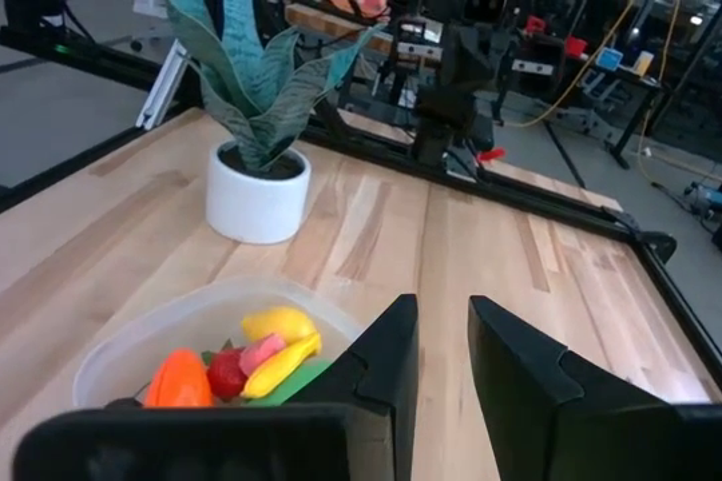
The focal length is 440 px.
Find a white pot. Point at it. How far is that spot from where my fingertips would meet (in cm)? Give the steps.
Where the fingertips would meet: at (454, 313), depth ~ 10.9 cm
White pot: at (257, 195), depth ~ 40.8 cm
Forward = object depth - fingertip depth = 40.8 - 10.9 = 29.9 cm
Right of the fingertips ~ -15.5 cm
Down from the fingertips ~ -5.9 cm
Distance = sqrt(forward**2 + right**2 + down**2) = sqrt(29.9**2 + (-15.5)**2 + (-5.9)**2) = 34.2 cm
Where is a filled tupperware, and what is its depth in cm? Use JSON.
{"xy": [189, 350], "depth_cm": 28.2}
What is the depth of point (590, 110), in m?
4.551
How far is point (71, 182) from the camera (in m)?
0.430
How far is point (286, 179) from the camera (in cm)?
43.8
